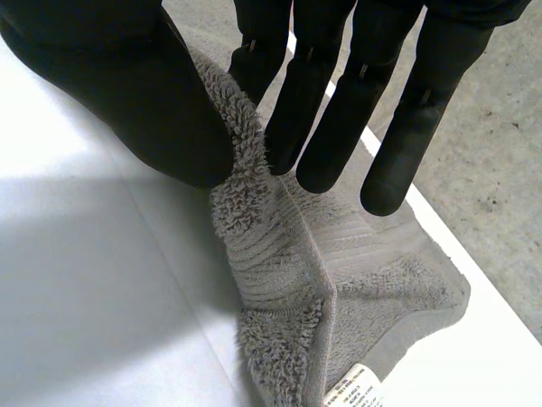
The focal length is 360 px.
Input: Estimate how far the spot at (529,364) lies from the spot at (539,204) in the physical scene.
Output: 22.9 cm
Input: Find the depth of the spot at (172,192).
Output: Approximately 15.7 cm.
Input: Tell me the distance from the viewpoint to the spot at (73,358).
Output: Roughly 10.1 cm.
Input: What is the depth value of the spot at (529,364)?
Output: It's roughly 40.6 cm from the lens.
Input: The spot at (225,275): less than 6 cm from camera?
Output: No
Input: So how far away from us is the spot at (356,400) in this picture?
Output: Estimated at 15.2 cm.
